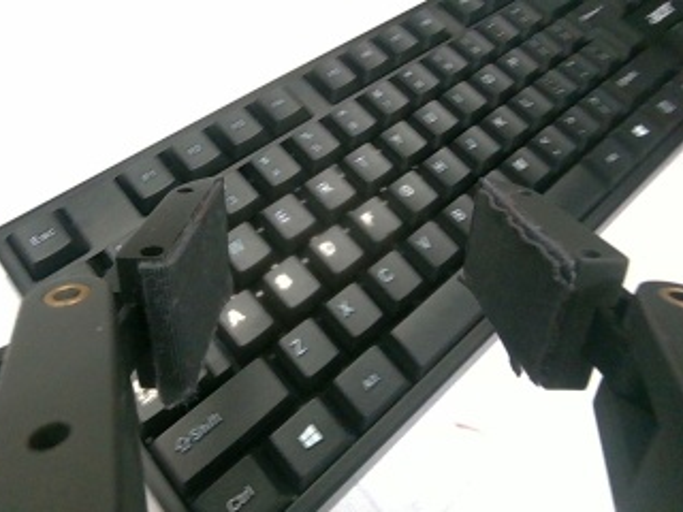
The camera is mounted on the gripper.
The camera is separated from the letter keys located at column 325, row 257 by 15.2 cm.
The estimated depth of the surface at column 184, row 455 from the camera is 12.0 cm.
The z-distance from the camera to the surface at column 54, row 210 is 14.6 cm.
Along the camera's viewing axis, the surface at column 649, row 385 is 6.6 cm out.
Of the surface at column 615, row 368 and the surface at column 156, row 30, the more distant from the viewpoint is the surface at column 156, row 30.
From the viewpoint of this photo, the surface at column 82, row 280 is 7.6 cm away.
